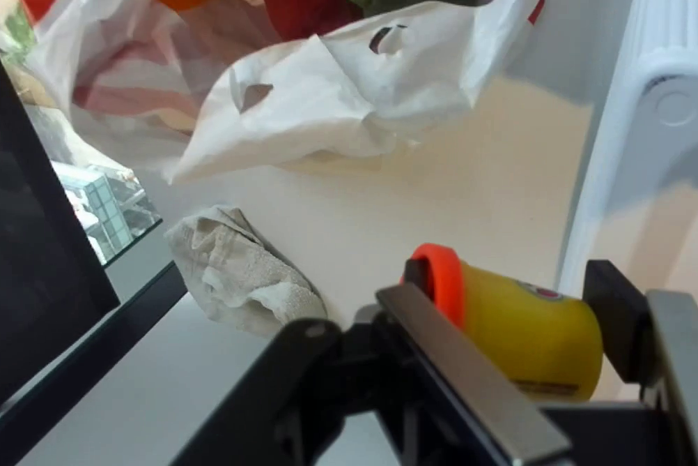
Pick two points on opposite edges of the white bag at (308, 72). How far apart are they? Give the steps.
True size ≈ 24.4 cm
Opposite edges: (34, 72), (494, 72)
Size in pixels = 494 − 34 = 460 px
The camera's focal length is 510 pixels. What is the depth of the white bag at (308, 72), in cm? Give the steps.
Depth = focal length × true size / size in pixels = 510 × 24.4 / 460 = 27.1 cm
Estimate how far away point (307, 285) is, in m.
0.662
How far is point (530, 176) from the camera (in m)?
0.426
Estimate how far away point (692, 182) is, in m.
0.212
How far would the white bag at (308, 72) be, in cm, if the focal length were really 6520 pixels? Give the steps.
Depth = focal length × true size / size in pixels = 6520 × 24.4 / 460 = 345.8 cm
